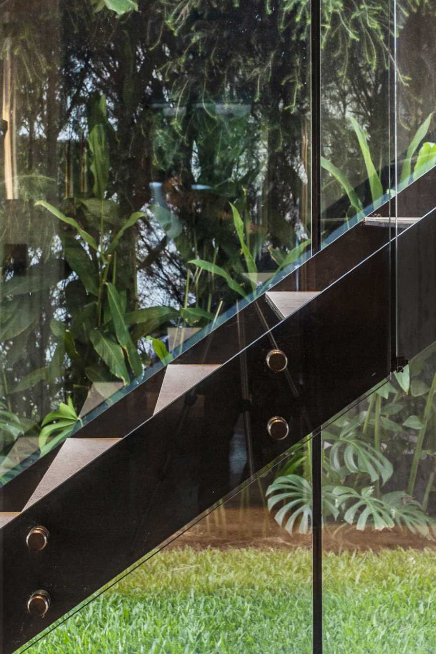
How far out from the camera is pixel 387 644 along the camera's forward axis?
9.78 ft

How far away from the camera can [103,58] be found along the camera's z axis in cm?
184

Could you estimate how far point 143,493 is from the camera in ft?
6.51

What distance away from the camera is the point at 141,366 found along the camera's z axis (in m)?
2.02

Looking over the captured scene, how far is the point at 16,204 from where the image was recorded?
1.89 metres

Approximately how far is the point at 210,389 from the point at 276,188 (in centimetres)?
41

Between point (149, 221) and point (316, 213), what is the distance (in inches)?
12.5

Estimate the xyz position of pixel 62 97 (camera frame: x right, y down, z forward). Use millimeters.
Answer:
(-283, -416, 1831)

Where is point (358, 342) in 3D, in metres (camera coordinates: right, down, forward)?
(0.27, 0.03, 1.98)

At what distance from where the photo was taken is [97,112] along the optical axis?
186 cm

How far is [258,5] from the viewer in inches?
74.7

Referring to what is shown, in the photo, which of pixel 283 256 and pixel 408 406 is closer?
pixel 283 256

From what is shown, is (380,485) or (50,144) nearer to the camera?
(50,144)

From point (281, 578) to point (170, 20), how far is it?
66.7 inches

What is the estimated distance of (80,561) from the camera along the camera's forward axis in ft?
6.51

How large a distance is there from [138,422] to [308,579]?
118 cm

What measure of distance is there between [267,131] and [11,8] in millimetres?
531

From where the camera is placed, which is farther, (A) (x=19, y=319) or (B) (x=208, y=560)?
(B) (x=208, y=560)

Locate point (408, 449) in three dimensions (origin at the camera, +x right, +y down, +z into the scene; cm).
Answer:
(55, 35, 300)

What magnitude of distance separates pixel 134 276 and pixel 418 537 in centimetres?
145

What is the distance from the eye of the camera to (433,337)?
6.65 feet
